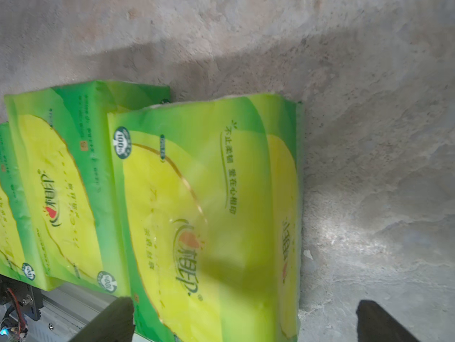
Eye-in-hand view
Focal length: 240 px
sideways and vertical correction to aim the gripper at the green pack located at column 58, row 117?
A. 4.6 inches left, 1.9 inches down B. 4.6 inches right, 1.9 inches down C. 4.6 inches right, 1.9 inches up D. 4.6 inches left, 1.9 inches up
D

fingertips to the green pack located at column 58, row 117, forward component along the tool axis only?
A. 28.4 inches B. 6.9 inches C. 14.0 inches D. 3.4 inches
D

